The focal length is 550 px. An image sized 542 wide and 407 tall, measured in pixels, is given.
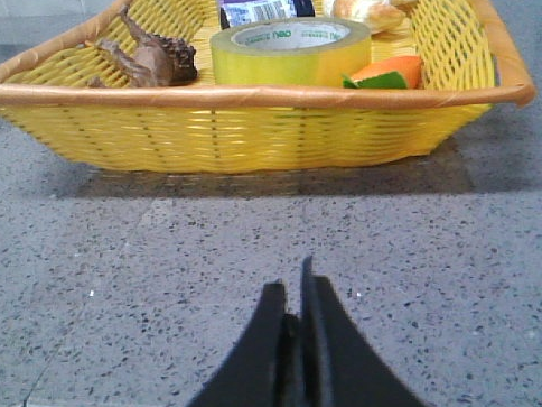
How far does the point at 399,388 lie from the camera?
2.99 inches

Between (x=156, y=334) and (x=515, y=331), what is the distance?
138 millimetres

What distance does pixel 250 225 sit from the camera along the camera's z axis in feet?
0.929

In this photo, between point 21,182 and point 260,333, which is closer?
point 260,333

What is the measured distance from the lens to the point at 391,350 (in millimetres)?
207

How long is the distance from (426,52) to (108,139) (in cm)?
26.6

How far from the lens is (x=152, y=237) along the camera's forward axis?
28.3 centimetres

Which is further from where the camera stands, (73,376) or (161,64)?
(161,64)

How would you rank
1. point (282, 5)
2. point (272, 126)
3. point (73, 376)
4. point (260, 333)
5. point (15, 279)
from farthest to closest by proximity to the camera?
point (282, 5) → point (272, 126) → point (15, 279) → point (73, 376) → point (260, 333)

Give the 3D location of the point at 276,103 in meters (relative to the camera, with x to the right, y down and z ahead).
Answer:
(0.003, -0.050, 0.273)

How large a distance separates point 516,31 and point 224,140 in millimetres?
379

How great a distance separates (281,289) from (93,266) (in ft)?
0.585

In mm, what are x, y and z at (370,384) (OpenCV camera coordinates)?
(14, 25, 77)

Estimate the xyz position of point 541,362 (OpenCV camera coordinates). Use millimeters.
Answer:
(95, 56, 196)

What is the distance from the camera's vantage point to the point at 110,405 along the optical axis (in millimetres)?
199

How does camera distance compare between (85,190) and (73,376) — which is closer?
(73,376)

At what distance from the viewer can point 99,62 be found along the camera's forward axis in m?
0.411

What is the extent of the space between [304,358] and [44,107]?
0.784 feet

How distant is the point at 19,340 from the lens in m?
0.229

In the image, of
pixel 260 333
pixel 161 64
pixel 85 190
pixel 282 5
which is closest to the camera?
pixel 260 333

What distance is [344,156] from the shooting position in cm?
31.2

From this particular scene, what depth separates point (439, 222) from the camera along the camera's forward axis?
0.271 meters

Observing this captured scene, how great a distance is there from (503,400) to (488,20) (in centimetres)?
23.7
